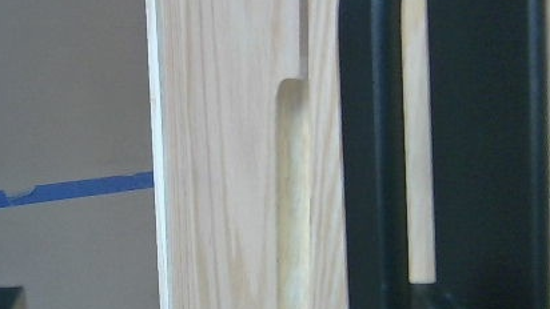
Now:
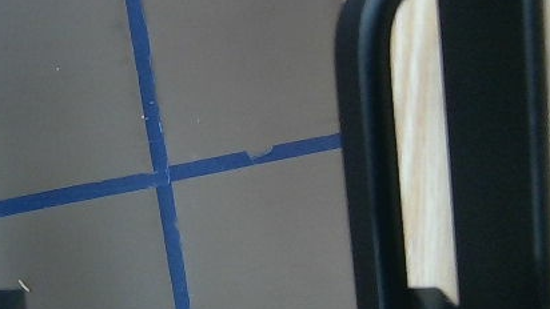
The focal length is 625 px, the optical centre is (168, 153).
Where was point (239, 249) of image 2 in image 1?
out of view
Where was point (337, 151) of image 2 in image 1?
[107, 197]
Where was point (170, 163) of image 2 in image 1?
out of view
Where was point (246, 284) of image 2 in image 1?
out of view
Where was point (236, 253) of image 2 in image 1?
out of view
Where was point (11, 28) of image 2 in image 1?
out of view
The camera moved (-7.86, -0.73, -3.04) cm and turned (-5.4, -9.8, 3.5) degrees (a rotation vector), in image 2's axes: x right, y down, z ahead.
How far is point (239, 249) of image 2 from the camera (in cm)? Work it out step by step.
Match in image 1: out of view, so can't triangulate
Depth by eye ≈ 39.7 cm
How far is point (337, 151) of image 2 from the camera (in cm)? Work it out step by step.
Match in image 1: (107, 197)
Lens distortion: small
Corrected for the turn = (107, 197) rotated by (5.4, 9.8, -3.5) degrees = (215, 138)
Parallax in x = 215 − 337 = -122 px
Pixels from centre = 215 − 168 = 47 px
Depth = (focal length × move right − pixels from centre × move ahead) ÷ parallax = (625 × (-7.86) − 47 × (-3.04)) ÷ (-122) = (-4912.5 − (-142.88)) ÷ (-122) = -4769.62 ÷ (-122) = 39.1 cm
